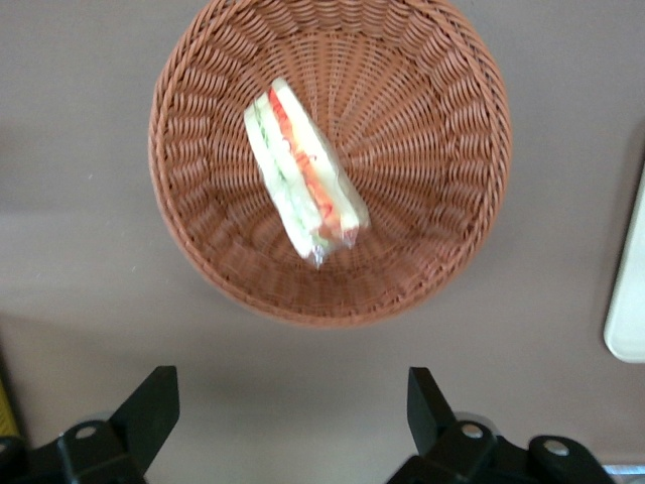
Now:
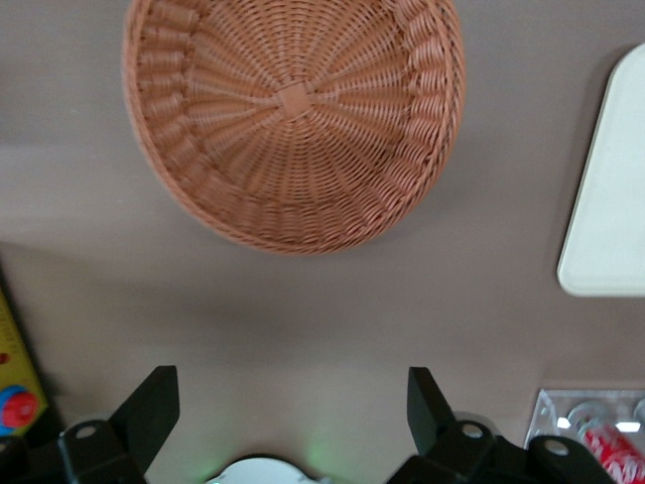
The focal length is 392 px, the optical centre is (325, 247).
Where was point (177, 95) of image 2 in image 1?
[203, 160]
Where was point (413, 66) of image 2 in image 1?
[451, 128]
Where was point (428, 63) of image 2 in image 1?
[469, 126]
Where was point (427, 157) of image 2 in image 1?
[471, 223]
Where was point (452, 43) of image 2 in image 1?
[497, 108]
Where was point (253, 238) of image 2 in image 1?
[281, 310]
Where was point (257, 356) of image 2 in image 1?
[277, 433]
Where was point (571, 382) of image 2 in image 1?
[626, 458]
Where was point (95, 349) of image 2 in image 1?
hidden
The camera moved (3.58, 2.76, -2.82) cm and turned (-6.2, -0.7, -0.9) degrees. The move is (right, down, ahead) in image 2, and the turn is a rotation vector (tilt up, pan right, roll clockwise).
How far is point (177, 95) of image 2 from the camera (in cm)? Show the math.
In image 1: (203, 160)
Lens distortion: small
With the camera's turn undone = (203, 160) rotated by (6.2, 0.7, 0.9) degrees = (206, 113)
Disparity in x = 206 - 177 = 29 px
Pixels from centre = 206 - 325 = -119 px
Depth = (focal length · move right - pixels from centre · move ahead) / disparity = (392 · 3.58 - (-119) · (-2.82)) / 29 = (1403.36 - 335.58) / 29 = 1067.78 / 29 = 36.8 cm
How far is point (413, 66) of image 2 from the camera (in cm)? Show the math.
In image 1: (451, 128)
Lens distortion: small
With the camera's turn undone = (451, 128) rotated by (6.2, 0.7, 0.9) degrees = (464, 81)
Disparity in x = 464 - 413 = 51 px
Pixels from centre = 464 - 325 = 139 px
Depth = (focal length · move right - pixels from centre · move ahead) / disparity = (392 · 3.58 - 139 · (-2.82)) / 51 = (1403.36 - (-391.98)) / 51 = 1795.34 / 51 = 35.2 cm
